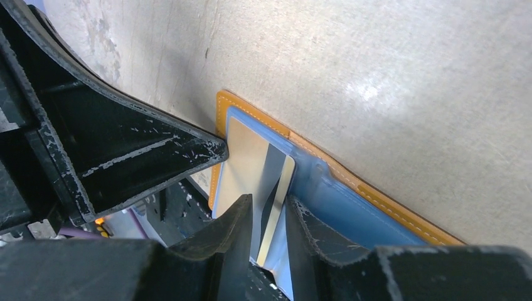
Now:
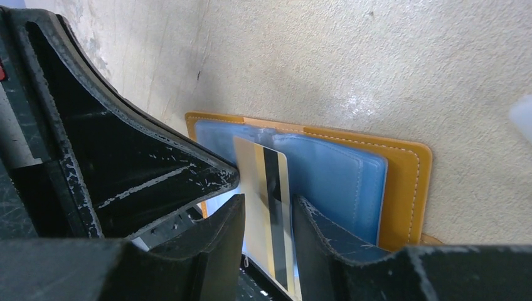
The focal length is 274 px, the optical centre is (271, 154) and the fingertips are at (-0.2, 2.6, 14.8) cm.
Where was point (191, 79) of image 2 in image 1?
[199, 57]
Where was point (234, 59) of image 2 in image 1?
[245, 32]
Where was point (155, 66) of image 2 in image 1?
[162, 45]
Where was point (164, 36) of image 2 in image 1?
[171, 11]
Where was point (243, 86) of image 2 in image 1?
[254, 62]
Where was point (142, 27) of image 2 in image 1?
[148, 3]
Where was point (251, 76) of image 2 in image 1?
[262, 51]
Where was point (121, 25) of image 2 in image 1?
[128, 2]
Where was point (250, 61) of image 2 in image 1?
[261, 33]
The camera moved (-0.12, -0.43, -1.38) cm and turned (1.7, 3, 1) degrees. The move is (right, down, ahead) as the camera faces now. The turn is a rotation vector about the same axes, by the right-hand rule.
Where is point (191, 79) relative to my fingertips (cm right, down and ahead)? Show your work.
Same point in image 1: (199, 57)
Lens distortion: small
With the camera's turn undone = (199, 57) rotated by (-1.7, -3, -1) degrees = (183, 66)
Shift in y = 66 − 79 = -13 px
Pixels from centre = 66 − 154 = -88 px
Depth = (focal length × move down − pixels from centre × move ahead) ÷ shift = (274 × (-0.43) − (-88) × (-1.38)) ÷ (-13) = (-117.82 − 121.44) ÷ (-13) = -239.26 ÷ (-13) = 18.4 cm
Right of the camera = (x − centre x) × depth ÷ focal length = (191 − 271) × 18.4 ÷ 274 = -5.4 cm
Down from the camera = (y − centre y) × depth ÷ focal length = (79 − 154) × 18.4 ÷ 274 = -5.0 cm
Offset = (right, down, depth) − fingertips = (-5.4, -5.0, 18.4) − (-0.2, 2.6, 14.8) = (-5.2, -7.6, 3.6) cm
If I closed now, would that point be between the fingertips? no
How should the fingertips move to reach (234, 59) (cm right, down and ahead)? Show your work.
Same point in image 1: (245, 32)
Lens distortion: small
With the camera's turn undone = (245, 32) rotated by (-1.7, -3, -1) degrees = (229, 41)
Shift in y = 41 − 59 = -18 px
Pixels from centre = 41 − 154 = -113 px
Depth = (focal length × move down − pixels from centre × move ahead) ÷ shift = (274 × (-0.43) − (-113) × (-1.38)) ÷ (-18) = (-117.82 − 155.94) ÷ (-18) = -273.76 ÷ (-18) = 15.2 cm
Right of the camera = (x − centre x) × depth ÷ focal length = (234 − 271) × 15.2 ÷ 274 = -2.1 cm
Down from the camera = (y − centre y) × depth ÷ focal length = (59 − 154) × 15.2 ÷ 274 = -5.3 cm
Offset = (right, down, depth) − fingertips = (-2.1, -5.3, 15.2) − (-0.2, 2.6, 14.8) = (-1.9, -7.9, 0.4) cm
If I closed now, would that point be between the fingertips? no
